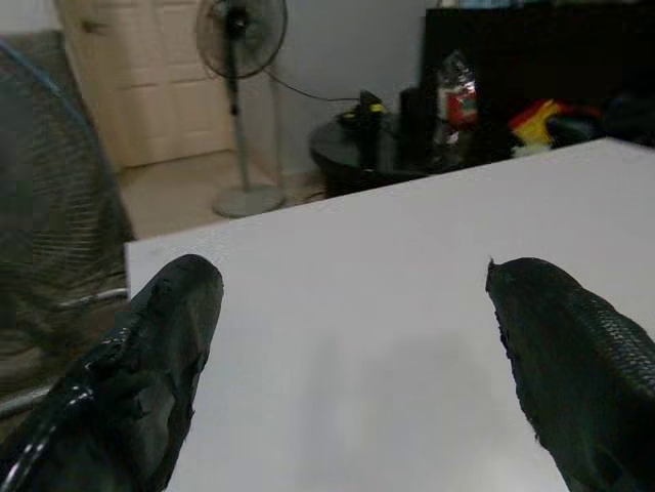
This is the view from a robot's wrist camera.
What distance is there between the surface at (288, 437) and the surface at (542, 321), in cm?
Approximately 21.8 centimeters
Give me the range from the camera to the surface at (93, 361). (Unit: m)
Approximately 0.063 meters
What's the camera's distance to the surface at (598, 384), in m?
Approximately 0.063 meters
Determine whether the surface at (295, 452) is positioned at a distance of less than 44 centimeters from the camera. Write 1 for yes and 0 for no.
1
